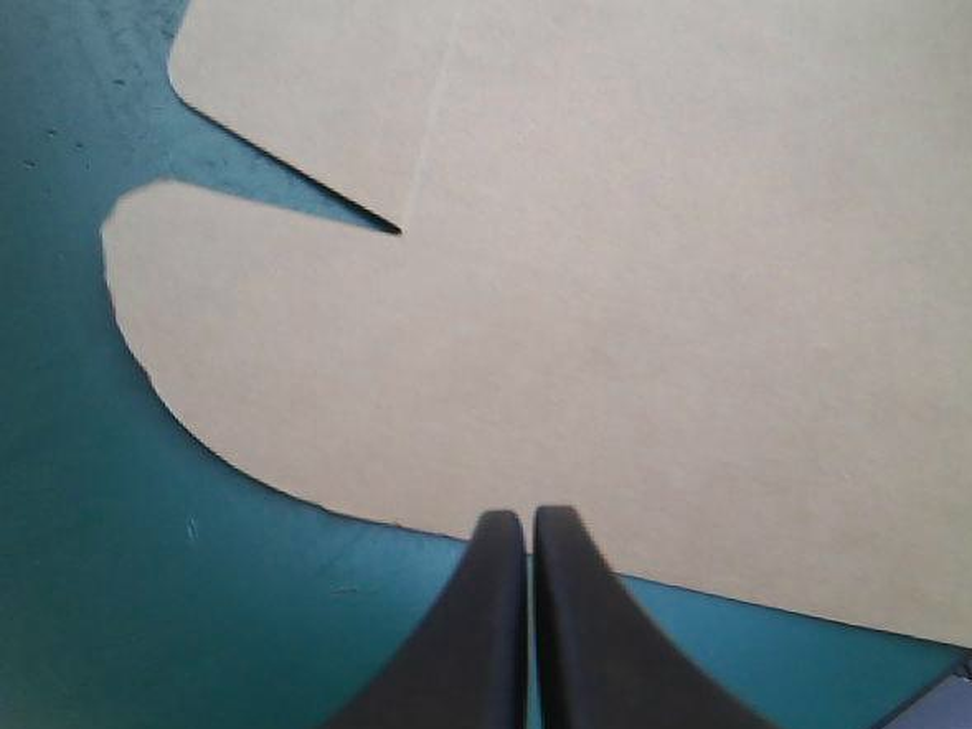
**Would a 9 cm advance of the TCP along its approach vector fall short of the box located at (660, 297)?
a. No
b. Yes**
b

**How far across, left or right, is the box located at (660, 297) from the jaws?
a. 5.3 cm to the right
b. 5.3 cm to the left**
a

